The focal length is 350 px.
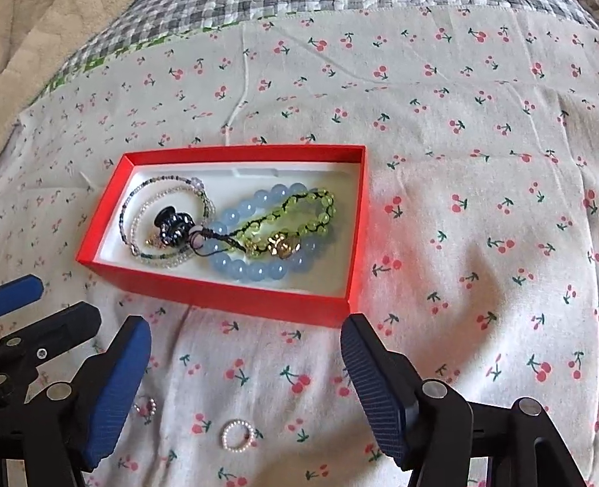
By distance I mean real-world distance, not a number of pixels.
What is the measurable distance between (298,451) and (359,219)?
0.431ft

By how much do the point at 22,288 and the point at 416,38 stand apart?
382 millimetres

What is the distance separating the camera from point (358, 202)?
17.9 centimetres

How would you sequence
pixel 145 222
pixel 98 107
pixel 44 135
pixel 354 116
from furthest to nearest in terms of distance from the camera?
pixel 44 135
pixel 98 107
pixel 354 116
pixel 145 222

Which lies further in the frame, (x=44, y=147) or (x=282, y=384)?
(x=44, y=147)

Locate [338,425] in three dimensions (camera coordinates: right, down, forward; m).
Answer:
(0.024, 0.100, 0.176)

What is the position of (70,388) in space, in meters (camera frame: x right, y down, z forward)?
(-0.055, 0.037, 0.068)

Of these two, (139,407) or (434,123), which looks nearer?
(139,407)

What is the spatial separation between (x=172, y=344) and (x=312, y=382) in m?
0.10

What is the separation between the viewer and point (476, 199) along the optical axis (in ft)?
0.72

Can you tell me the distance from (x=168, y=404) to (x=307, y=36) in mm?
335

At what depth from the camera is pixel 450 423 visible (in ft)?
0.22

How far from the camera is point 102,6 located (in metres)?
0.42

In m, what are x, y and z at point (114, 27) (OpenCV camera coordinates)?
(-0.270, -0.332, 0.409)

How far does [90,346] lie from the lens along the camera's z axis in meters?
0.23

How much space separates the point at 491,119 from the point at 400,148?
3.17 inches

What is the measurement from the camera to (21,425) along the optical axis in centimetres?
5.5

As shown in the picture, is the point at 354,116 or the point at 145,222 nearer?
the point at 145,222

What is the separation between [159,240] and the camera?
0.22m

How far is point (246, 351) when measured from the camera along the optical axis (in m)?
0.21

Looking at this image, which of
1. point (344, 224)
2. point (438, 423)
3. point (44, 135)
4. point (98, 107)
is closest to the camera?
point (438, 423)

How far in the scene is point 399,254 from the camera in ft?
0.71

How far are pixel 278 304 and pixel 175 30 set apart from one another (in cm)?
35.9
